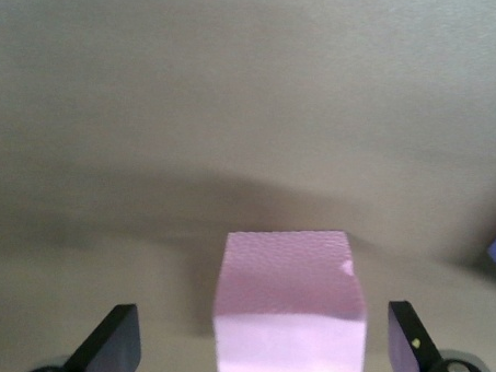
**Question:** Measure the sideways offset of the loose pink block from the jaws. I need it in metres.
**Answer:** 0.009m right

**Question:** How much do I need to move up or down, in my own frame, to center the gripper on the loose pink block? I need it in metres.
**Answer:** 0.009m down

